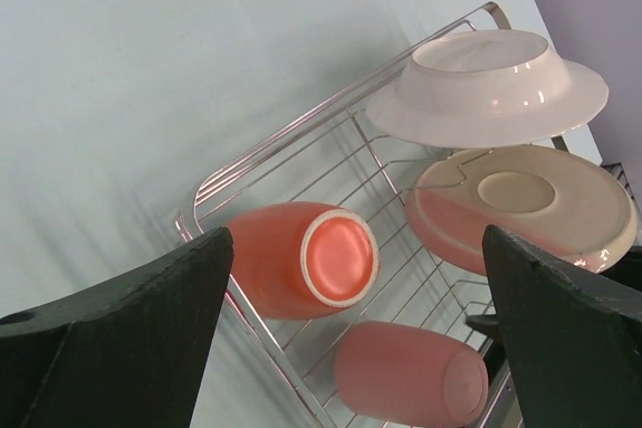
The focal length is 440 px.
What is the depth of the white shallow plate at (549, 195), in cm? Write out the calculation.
True size ~ 19.6 cm
Edges: (408, 211), (633, 207)
Size in the image = sqrt((633 - 408)**2 + (211 - 207)**2) = 225 px
Depth = focal length * true size / size in the image = 440 * 19.6 / 225 = 38.3 cm
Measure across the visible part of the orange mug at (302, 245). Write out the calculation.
True size ~ 7.2 cm
Edges: (298, 202), (309, 318)
Size in the image = sqrt((309 - 298)**2 + (318 - 202)**2) = 117 px
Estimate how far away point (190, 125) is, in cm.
34.6
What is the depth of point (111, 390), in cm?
8.0
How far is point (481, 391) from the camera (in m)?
0.307
